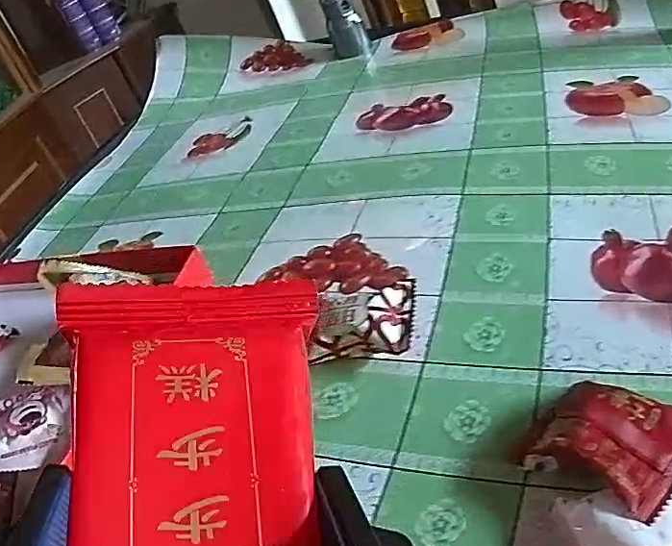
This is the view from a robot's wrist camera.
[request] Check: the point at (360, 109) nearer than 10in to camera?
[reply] No.
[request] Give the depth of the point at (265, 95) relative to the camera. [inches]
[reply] 25.5in.
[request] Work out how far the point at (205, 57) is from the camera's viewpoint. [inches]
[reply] 28.4in.
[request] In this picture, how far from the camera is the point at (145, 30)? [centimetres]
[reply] 158.4cm.
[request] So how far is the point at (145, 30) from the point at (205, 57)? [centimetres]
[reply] 103.8cm.
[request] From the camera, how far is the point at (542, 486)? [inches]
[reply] 8.6in.
